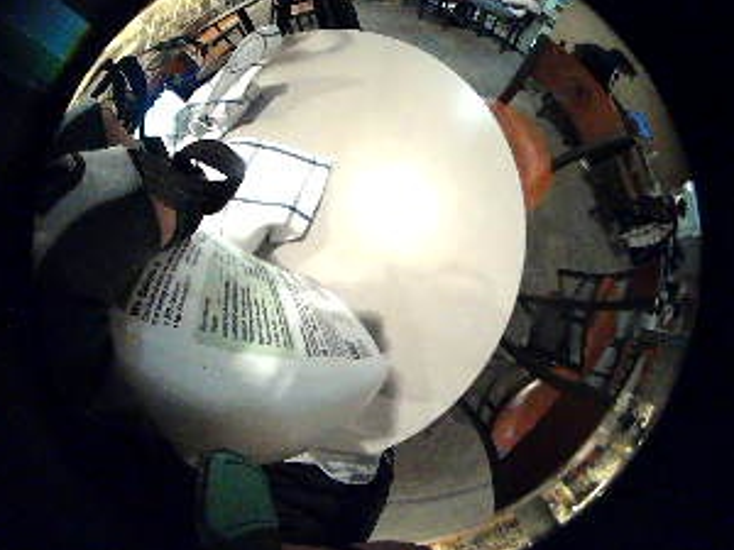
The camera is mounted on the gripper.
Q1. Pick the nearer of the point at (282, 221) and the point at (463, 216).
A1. point at (282, 221)

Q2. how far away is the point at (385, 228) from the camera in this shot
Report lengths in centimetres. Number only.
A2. 15.4

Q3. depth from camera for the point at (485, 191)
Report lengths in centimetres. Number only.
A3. 14.8

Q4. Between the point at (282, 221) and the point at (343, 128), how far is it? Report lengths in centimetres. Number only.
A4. 11.5

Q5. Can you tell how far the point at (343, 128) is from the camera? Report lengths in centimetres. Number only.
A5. 14.8

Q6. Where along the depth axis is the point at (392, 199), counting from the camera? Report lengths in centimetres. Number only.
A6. 15.2

